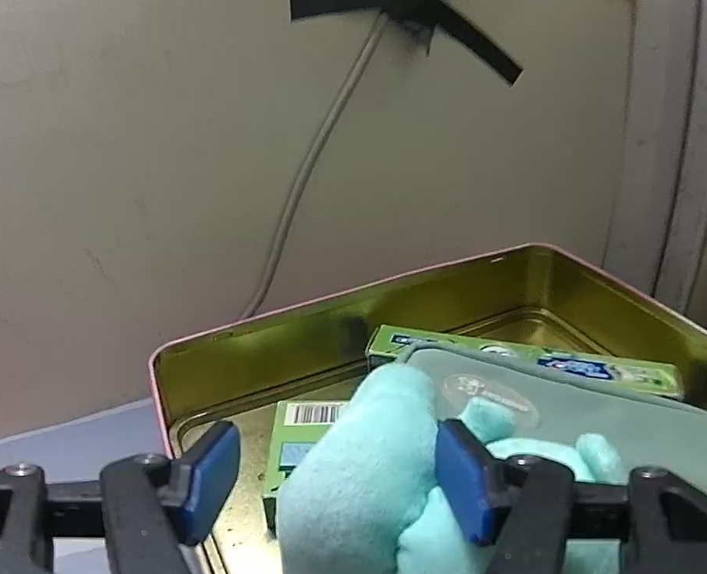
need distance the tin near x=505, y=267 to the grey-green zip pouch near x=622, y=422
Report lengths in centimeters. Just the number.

17.0

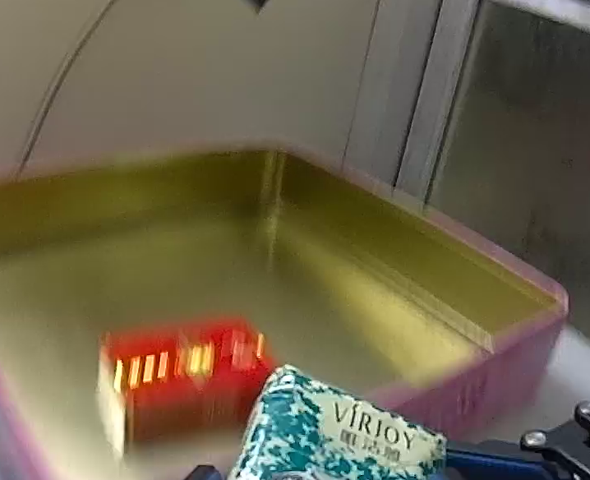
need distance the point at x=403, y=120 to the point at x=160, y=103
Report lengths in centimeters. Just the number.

28.5

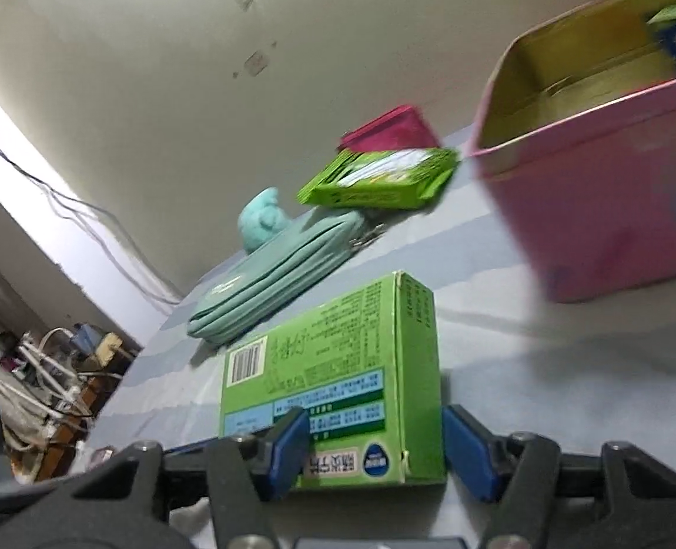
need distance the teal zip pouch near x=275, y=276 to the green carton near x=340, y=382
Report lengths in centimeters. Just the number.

25.9

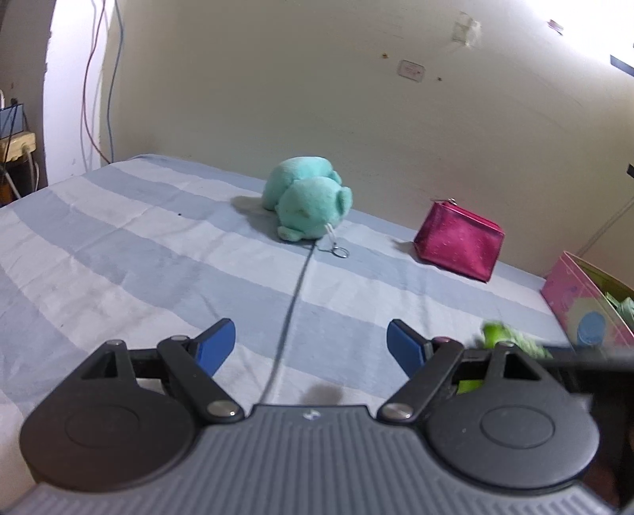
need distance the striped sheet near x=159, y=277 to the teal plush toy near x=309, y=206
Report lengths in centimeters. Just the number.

15.1

